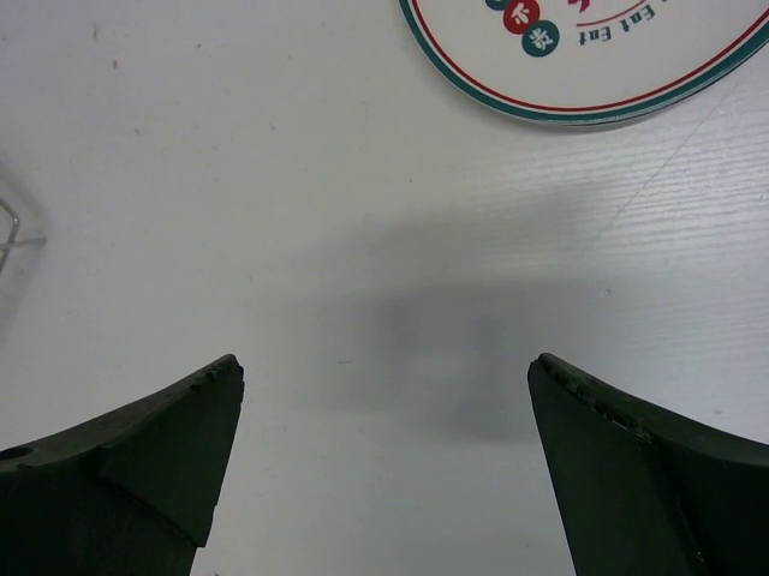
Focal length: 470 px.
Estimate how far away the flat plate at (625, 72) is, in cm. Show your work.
Real size ≈ 12.6 cm
Opposite edges: (433, 63), (741, 63)
Size in pixels = 741 - 433 = 308 px
Depth = focal length × real size / size in pixels = 470 × 12.6 / 308 = 19.2 cm
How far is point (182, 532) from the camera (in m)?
0.104
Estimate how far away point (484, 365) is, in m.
0.257
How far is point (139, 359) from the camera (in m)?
0.341
